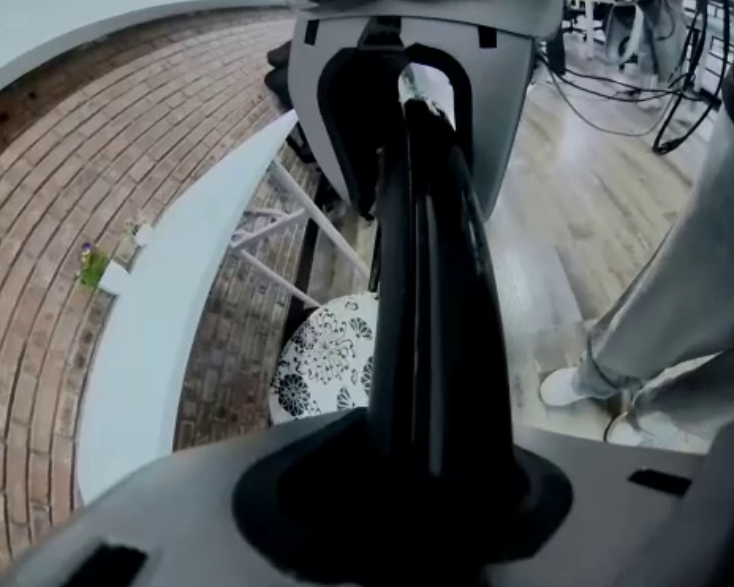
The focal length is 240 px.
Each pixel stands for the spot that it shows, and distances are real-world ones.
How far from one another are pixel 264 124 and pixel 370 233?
92.4 centimetres

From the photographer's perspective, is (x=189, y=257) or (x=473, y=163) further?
(x=189, y=257)

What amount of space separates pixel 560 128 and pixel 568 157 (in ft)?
1.195

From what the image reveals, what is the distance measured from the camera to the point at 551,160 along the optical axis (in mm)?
986

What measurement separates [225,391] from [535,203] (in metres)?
1.522

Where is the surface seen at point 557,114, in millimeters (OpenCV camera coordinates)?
(1322, -1304, 1138)

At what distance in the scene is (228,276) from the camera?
904 millimetres

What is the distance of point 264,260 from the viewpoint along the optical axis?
3.637 feet

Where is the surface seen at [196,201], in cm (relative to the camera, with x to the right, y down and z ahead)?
(-33.6, -17.7, 40.7)

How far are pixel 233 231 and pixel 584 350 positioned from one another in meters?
0.966

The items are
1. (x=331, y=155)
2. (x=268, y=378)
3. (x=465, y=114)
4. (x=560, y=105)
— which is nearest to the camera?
(x=465, y=114)

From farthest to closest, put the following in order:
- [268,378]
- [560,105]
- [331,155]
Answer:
[560,105]
[268,378]
[331,155]

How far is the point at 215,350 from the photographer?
2.580ft

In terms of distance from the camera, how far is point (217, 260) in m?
0.238

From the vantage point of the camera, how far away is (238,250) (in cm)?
78.9

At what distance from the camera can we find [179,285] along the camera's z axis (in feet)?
0.756

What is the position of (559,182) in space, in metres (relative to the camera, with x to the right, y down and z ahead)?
(0.950, -0.568, 0.906)

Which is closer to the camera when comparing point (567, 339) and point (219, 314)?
point (567, 339)

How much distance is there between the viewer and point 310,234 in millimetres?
1470

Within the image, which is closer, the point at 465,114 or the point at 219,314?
the point at 465,114

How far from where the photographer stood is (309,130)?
12.0 centimetres

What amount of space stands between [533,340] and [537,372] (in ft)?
0.360

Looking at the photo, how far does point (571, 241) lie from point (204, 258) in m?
1.155
